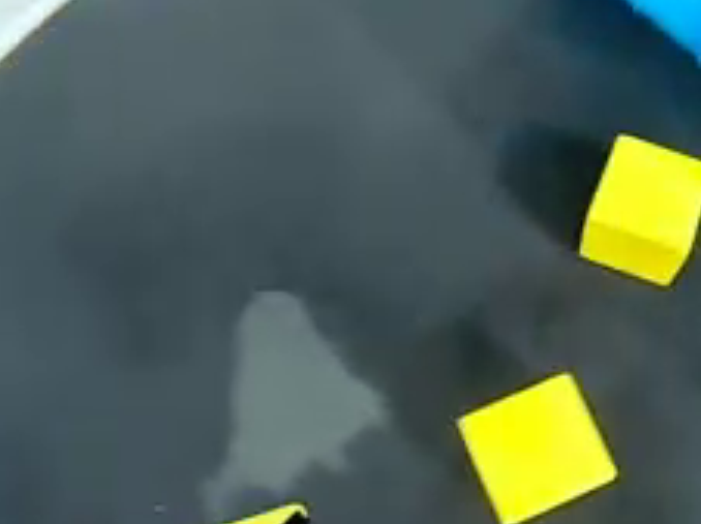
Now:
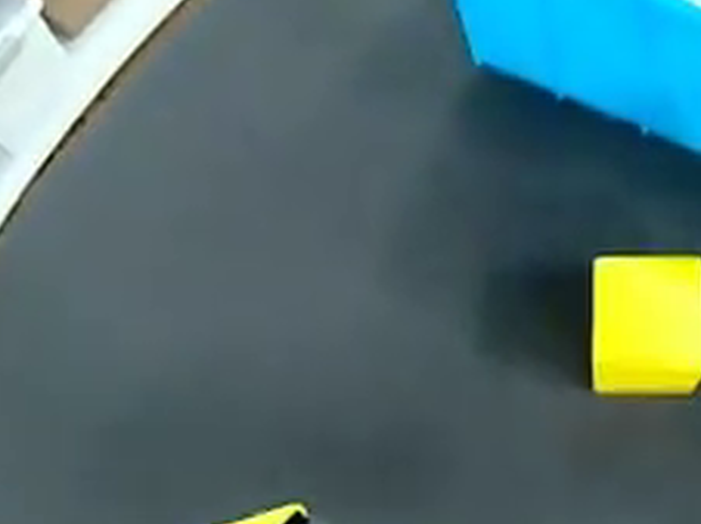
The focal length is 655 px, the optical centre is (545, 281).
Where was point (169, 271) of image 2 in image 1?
[235, 48]
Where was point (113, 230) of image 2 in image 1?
[195, 3]
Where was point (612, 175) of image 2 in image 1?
[660, 87]
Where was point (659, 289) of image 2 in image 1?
[665, 179]
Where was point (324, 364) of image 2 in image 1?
[349, 162]
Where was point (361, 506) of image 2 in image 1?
[336, 293]
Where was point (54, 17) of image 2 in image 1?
out of view
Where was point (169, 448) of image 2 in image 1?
[179, 197]
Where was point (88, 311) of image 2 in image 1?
[147, 64]
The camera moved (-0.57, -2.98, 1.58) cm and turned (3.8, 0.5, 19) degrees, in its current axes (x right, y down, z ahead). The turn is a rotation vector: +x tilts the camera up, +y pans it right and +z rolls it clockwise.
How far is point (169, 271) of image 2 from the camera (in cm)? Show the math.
In image 1: (235, 48)
Lens distortion: too large to triangulate
Estimated depth ≈ 22.6 cm
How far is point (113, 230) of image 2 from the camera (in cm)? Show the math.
In image 1: (195, 3)
Lens distortion: too large to triangulate
Estimated depth ≈ 23.6 cm
